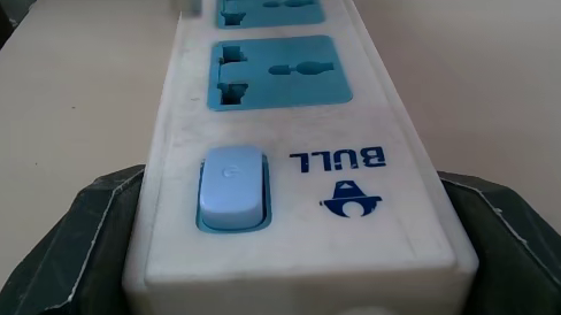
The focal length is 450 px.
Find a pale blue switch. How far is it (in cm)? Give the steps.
Pixel: (230, 193)
Edges: (200, 187), (262, 187)
Size in pixels = 262 - 200 = 62 px
True size ≈ 1.0 cm
Depth = focal length · true size / size in pixels = 450 · 1.0 / 62 = 7.3 cm
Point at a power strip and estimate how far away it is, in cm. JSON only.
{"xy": [313, 248], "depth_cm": 6.9}
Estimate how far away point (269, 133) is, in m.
0.090
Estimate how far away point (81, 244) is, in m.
0.065
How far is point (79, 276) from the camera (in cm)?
6.0
